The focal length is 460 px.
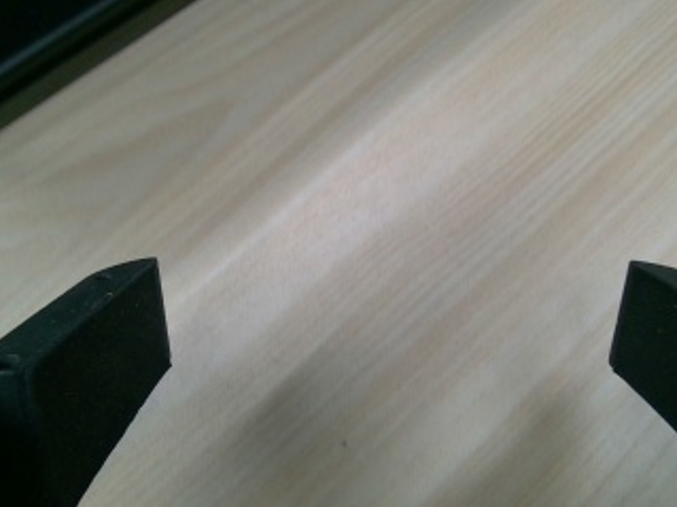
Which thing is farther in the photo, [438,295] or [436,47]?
[436,47]

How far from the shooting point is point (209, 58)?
0.22 m

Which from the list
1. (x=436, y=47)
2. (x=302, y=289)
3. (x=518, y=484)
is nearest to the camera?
(x=518, y=484)

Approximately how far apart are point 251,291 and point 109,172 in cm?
8.8

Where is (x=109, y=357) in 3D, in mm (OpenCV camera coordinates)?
(-37, 17, 76)

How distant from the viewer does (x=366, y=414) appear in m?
0.15

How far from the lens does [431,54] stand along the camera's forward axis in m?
0.20

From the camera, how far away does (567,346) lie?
0.484ft

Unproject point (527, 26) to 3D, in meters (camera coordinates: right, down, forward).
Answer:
(0.085, -0.103, 0.205)

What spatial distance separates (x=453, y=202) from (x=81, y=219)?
15.0 centimetres

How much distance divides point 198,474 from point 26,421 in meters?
0.10

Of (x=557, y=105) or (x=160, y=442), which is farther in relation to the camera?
(x=557, y=105)

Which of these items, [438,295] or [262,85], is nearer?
[438,295]

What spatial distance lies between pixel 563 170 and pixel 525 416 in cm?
9.2

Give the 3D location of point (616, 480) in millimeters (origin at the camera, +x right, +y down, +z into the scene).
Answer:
(80, 66, 131)

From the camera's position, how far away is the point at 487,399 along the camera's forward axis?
143 millimetres

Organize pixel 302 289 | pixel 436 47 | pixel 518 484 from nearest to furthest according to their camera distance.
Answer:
1. pixel 518 484
2. pixel 302 289
3. pixel 436 47

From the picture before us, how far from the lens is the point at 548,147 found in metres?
0.18

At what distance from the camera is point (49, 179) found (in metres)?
0.20

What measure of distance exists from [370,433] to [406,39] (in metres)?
0.17

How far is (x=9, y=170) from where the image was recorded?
20.7 cm

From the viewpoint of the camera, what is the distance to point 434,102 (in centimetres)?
19.3

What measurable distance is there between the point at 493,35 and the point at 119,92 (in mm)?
176
